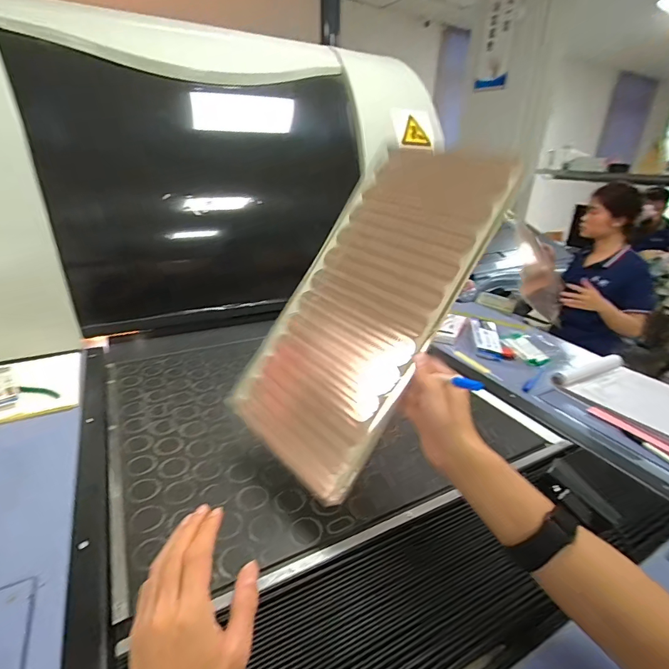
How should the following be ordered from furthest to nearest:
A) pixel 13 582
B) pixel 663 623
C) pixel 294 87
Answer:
pixel 294 87, pixel 13 582, pixel 663 623

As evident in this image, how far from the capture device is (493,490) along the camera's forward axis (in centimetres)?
38.8

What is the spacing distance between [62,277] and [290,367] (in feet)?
2.185

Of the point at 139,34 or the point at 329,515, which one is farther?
the point at 139,34

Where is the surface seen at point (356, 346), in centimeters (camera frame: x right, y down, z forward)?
(3.1, 1.6, 55.5)

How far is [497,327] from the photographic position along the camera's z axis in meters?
1.189

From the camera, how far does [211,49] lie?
3.986 ft

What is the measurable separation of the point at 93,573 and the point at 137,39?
1366mm

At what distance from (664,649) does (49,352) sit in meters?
1.135

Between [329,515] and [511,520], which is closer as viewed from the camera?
[511,520]

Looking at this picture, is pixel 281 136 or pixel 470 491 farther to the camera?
pixel 281 136

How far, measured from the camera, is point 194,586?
12.10 inches

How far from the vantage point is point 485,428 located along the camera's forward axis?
74.0cm

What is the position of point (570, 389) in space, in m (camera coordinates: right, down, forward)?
(0.519, 0.121, 0.873)

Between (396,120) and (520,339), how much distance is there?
0.795 m

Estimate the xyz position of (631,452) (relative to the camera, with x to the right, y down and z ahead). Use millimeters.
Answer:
(510, 203, 680)

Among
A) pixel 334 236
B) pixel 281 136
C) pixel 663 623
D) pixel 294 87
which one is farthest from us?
pixel 294 87

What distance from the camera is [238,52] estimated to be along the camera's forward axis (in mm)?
1226

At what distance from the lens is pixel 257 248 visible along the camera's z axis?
1.351 meters

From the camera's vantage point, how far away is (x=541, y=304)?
1917 millimetres

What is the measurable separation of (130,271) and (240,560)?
1.399 metres

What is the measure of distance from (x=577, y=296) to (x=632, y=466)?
127.8cm

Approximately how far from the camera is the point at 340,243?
61.4 centimetres
